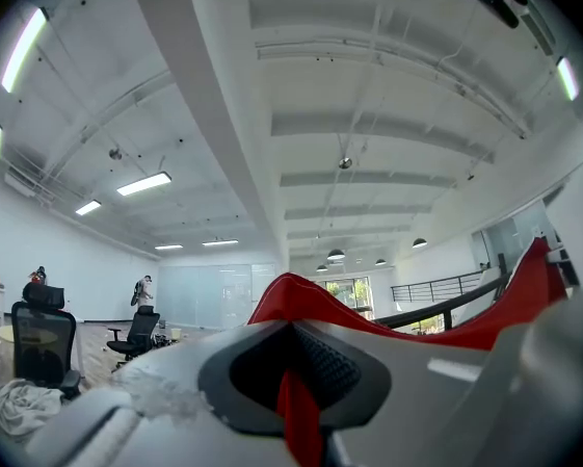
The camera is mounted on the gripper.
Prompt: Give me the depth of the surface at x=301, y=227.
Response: 578.1 cm

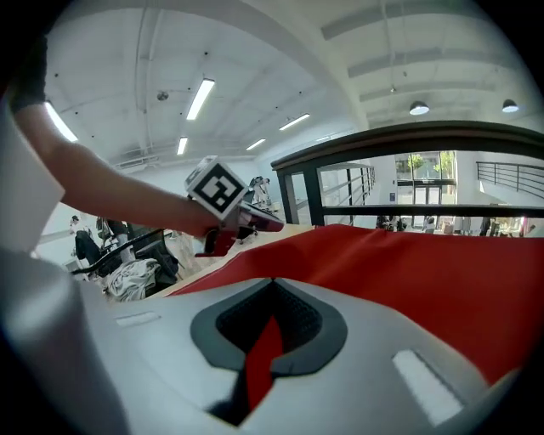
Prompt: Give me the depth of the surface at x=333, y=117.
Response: 387.3 cm

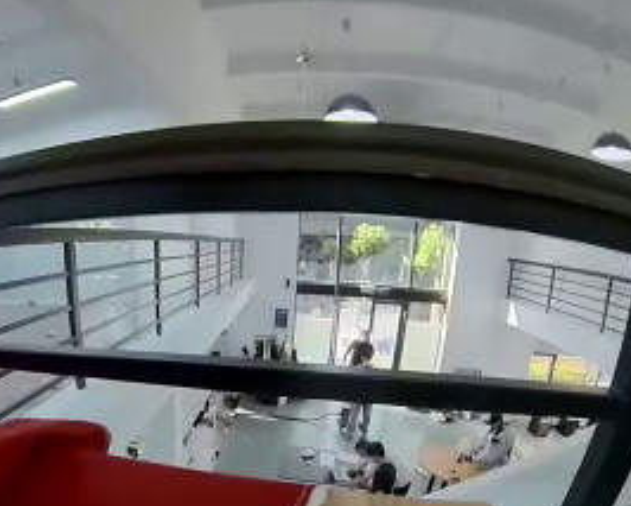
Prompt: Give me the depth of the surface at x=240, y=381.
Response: 34.5 cm

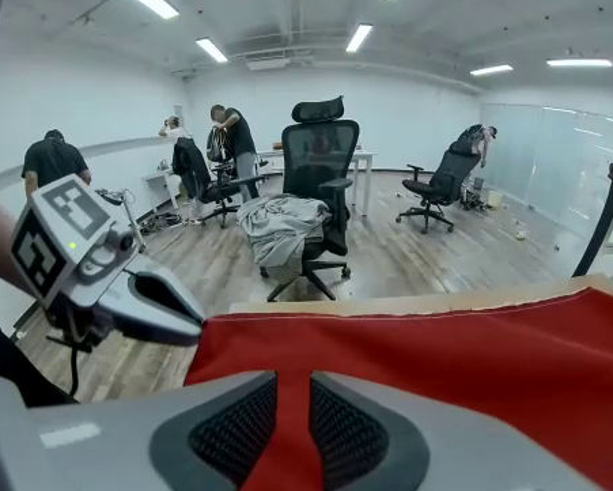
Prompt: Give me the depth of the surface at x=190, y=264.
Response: 178.5 cm

